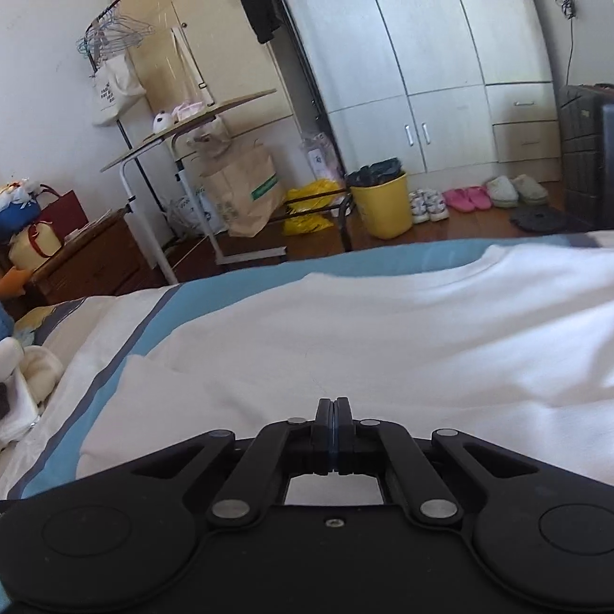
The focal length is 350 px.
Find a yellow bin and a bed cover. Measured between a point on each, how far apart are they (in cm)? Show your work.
Yellow bin: at (384, 205), depth: about 126.6 cm
Bed cover: at (130, 325), depth: about 45.6 cm
Gap across the image: about 67.3 cm
Depth gap = 126.6 - 45.6 = 81.0 cm
Straight-line distance = sqrt(gap across the image^2 + depth gap^2) = sqrt(67.3^2 + 81.0^2) = 105.3 cm
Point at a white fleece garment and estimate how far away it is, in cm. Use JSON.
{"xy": [573, 359], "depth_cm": 17.5}
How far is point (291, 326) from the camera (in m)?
0.284
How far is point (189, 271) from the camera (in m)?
1.444
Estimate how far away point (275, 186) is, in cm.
145.6
